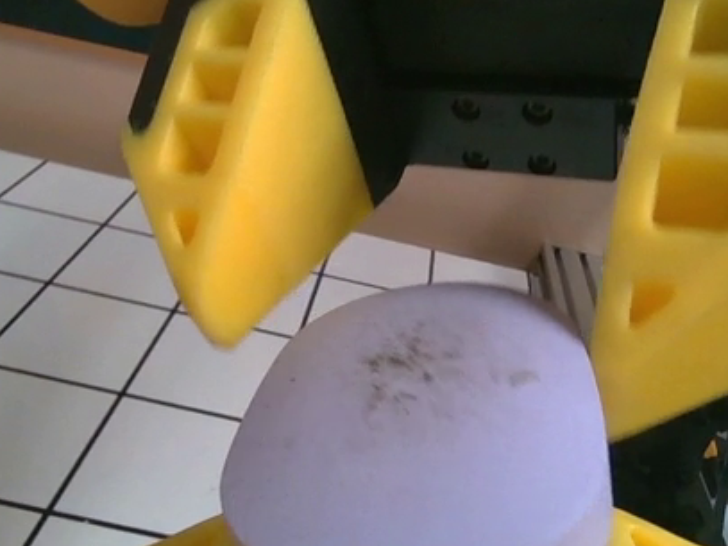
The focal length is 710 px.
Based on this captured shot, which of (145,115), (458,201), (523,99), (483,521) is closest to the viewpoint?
(483,521)

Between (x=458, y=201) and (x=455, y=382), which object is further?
(x=458, y=201)

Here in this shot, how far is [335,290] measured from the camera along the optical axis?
0.628m

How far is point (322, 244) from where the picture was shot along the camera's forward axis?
14.5 centimetres

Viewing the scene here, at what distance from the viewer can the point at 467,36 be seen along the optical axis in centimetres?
14.8

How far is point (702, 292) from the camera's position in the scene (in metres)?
0.081

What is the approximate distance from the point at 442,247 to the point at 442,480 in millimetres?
739

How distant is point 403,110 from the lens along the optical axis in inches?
6.51

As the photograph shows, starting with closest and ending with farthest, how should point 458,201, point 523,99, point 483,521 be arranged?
point 483,521, point 523,99, point 458,201

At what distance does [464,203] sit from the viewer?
76.8 cm

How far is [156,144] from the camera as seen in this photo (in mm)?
122

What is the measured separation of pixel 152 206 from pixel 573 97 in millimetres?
86

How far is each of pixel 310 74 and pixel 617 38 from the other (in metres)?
0.059

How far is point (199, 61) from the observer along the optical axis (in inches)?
4.94

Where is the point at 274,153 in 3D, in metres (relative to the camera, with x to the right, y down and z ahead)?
(-0.015, -0.021, 0.125)

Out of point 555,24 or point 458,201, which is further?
point 458,201

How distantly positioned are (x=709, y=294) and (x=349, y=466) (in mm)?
47

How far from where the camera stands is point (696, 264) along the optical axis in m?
0.082

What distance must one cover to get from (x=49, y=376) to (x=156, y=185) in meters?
0.407

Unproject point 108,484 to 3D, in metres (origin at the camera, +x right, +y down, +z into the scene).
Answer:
(-0.148, 0.123, 0.413)

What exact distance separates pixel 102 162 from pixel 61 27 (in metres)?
0.140

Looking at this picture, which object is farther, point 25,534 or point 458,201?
point 458,201

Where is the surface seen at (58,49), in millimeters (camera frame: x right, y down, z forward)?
(-309, -226, 735)
